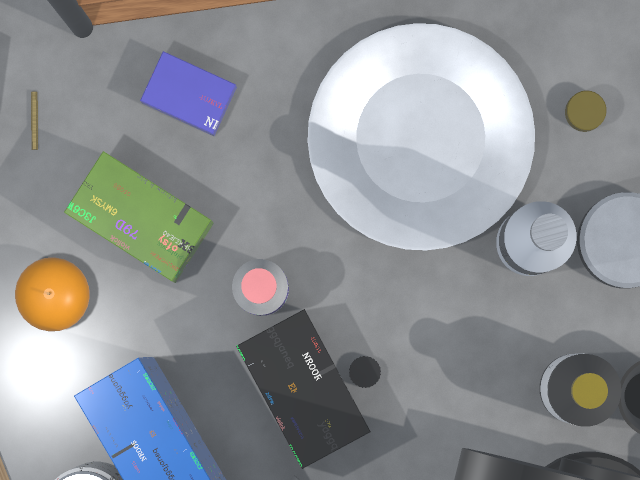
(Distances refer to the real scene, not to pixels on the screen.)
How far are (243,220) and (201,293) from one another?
76mm

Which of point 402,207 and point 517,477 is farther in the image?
point 402,207

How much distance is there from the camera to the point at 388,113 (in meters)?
2.560

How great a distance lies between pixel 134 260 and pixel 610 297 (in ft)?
1.404

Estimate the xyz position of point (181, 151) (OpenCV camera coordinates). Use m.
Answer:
(-0.124, -0.079, 2.563)

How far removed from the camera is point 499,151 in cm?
255.3

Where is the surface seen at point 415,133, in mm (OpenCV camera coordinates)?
(86, -96, 2559)

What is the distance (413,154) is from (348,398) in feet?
0.775

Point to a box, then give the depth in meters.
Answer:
(303,388), 2.478 meters

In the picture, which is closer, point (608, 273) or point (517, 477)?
point (517, 477)

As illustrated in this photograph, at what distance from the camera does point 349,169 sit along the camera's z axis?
2.553 m

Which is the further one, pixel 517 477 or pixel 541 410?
pixel 541 410

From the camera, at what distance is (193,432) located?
2.483 meters

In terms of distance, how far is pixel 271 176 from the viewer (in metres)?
2.562

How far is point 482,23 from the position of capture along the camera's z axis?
8.421 ft

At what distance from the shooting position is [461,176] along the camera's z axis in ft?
8.390

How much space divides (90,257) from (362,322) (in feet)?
0.823

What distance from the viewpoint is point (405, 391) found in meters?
2.554

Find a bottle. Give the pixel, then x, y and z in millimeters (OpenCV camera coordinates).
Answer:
(260, 287), at (-51, 41, 2435)
